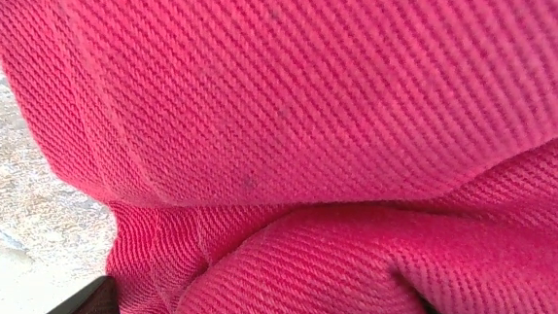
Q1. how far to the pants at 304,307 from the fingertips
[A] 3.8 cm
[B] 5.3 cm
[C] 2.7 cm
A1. [A] 3.8 cm

